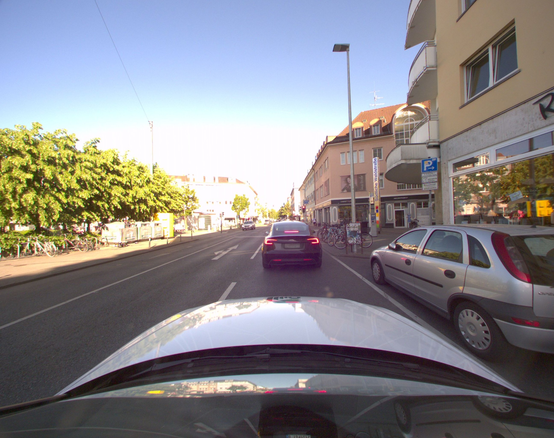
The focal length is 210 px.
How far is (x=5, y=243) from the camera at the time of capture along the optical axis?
375 inches

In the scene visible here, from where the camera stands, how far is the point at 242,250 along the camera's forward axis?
10325 millimetres

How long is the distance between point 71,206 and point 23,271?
6.12 meters

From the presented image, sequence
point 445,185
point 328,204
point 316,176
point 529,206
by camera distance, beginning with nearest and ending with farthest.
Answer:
point 529,206 → point 445,185 → point 328,204 → point 316,176

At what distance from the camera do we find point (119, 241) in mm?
14059

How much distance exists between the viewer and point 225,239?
17291 millimetres

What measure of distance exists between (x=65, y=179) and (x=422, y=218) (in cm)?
3079

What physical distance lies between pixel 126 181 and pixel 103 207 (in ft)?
7.97

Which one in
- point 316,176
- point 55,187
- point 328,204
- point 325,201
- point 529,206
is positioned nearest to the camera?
point 529,206

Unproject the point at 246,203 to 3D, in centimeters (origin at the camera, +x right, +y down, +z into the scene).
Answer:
(-862, -345, 5224)

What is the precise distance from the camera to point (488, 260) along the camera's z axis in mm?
2210

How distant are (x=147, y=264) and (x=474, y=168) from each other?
1231 centimetres

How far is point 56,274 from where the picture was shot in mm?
7115

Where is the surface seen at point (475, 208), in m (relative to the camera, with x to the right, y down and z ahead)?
(7.60, -0.35, 8.09)

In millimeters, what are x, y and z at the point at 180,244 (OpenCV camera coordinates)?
(-7661, 1993, 15747)

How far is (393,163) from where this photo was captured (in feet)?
31.3

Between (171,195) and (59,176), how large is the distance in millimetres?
10435

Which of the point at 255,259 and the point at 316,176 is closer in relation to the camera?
the point at 255,259

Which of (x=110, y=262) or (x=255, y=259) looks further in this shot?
(x=110, y=262)

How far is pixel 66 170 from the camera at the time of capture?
464 inches

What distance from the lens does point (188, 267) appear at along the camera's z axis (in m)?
6.92

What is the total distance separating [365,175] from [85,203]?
2649 centimetres
